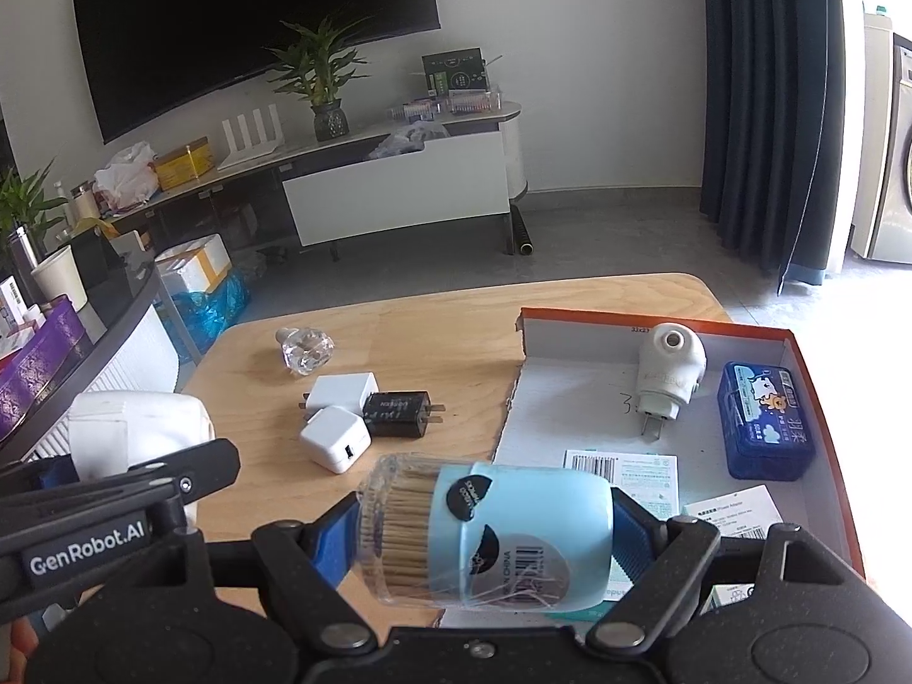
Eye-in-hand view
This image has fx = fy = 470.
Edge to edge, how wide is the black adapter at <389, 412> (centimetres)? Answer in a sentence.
A grasp on the black adapter at <389, 412> requires a jaw opening of about 3.5 centimetres.
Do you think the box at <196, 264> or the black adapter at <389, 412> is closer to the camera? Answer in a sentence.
In the depth comparison of the box at <196, 264> and the black adapter at <389, 412>, the closer one is the black adapter.
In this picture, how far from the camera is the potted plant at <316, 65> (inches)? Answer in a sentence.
The potted plant at <316, 65> sits 42.1 inches from the camera.
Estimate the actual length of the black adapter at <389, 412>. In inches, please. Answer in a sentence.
The maximum extent of the black adapter at <389, 412> is roughly 2.1 inches.
